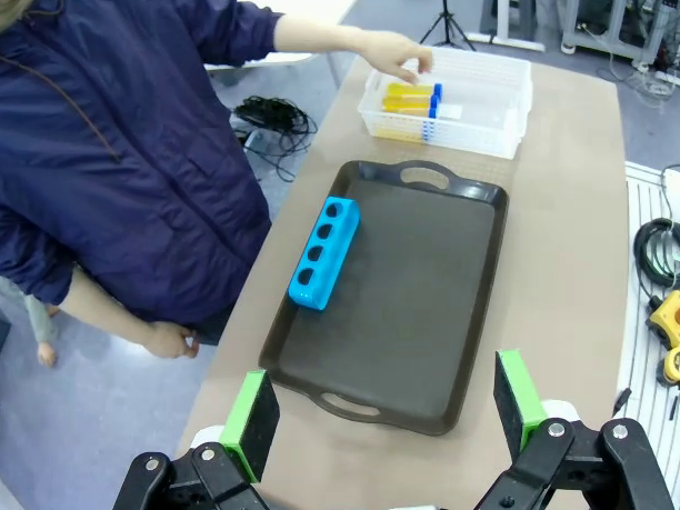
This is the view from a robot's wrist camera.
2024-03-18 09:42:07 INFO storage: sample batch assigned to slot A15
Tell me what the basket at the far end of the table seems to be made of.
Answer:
It seems to be made of translucent white plastic.
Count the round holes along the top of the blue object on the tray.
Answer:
Four holes
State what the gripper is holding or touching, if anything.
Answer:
The gripper isn't holding or touching anything.
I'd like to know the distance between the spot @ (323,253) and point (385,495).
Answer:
It comes to 13.6 in.
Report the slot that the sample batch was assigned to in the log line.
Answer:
The sample batch was assigned to slot A15.
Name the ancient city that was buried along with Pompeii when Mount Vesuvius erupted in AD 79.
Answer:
Herculaneum was also buried by the eruption of Mount Vesuvius in AD 79.
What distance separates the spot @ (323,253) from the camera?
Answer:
22.7 in or so.
